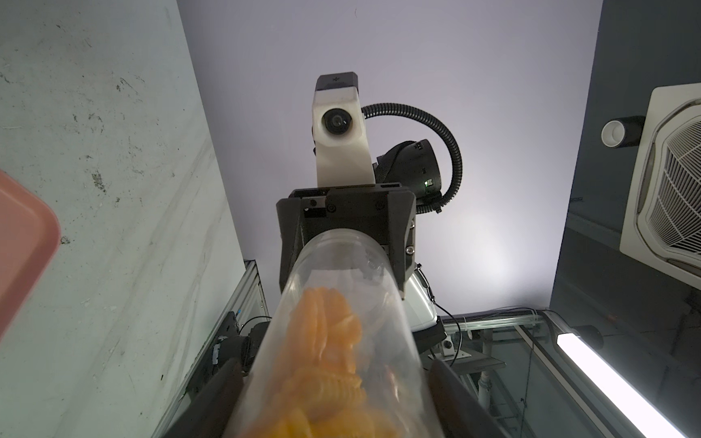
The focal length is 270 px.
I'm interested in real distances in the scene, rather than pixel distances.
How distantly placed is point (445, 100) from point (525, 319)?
0.715m

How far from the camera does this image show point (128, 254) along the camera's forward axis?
0.363 meters

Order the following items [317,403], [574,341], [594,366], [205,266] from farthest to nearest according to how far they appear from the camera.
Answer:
[574,341] > [594,366] > [205,266] > [317,403]

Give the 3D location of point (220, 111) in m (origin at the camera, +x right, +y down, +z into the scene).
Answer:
(-0.340, -0.261, 0.692)

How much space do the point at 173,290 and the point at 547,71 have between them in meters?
0.940

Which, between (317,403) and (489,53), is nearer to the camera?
(317,403)

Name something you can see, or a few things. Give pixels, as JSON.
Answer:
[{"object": "jar", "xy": [345, 317]}]

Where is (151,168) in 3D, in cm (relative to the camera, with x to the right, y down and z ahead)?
(-32.6, -7.8, 42.9)

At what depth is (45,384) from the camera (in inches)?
9.73

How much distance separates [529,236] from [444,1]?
642 millimetres

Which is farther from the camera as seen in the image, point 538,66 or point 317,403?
point 538,66

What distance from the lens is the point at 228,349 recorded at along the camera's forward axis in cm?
54.3

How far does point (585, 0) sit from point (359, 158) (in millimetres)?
801

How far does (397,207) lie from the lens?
0.203 m

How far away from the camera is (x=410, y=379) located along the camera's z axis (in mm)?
77

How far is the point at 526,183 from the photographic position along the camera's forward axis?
0.791m

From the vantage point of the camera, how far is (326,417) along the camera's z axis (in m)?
0.061

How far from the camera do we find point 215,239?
0.617 meters
